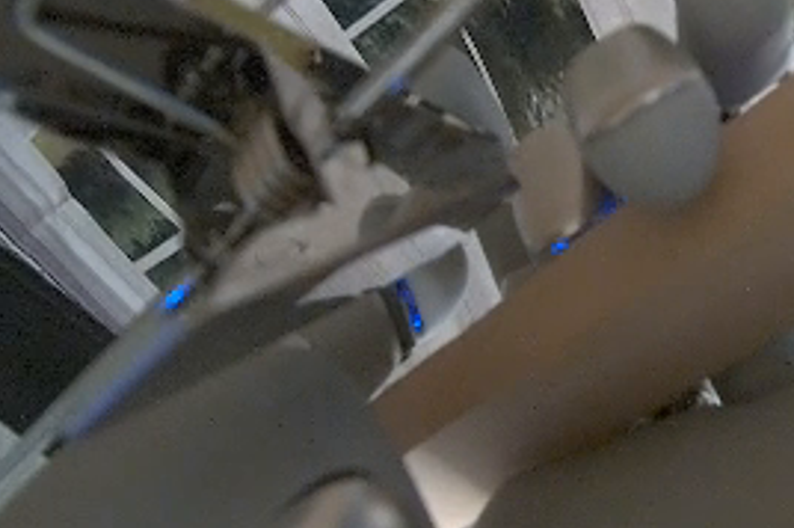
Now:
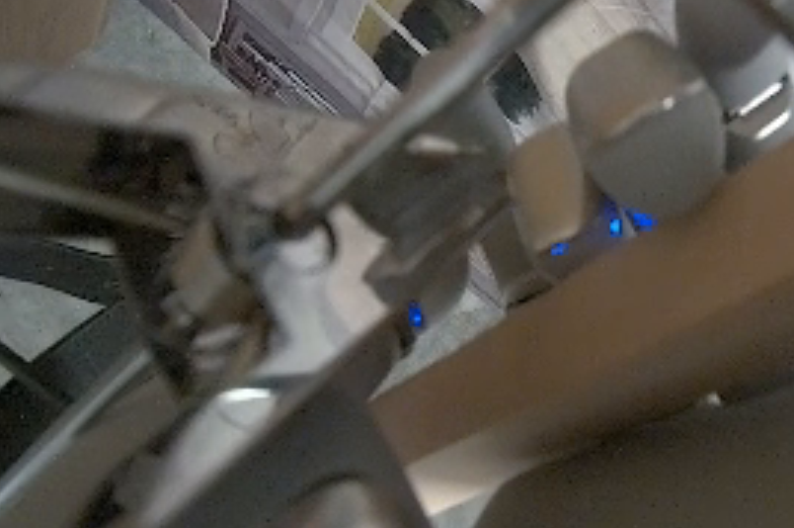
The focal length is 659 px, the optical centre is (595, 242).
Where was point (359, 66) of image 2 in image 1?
[35, 174]
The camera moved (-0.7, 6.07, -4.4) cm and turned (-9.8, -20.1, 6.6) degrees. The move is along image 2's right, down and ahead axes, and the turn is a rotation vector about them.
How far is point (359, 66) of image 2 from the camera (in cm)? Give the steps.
Match in image 1: (35, 174)
Lens distortion: small, but non-square pixels can throw off triangulation
Estimated depth ≈ 72.3 cm
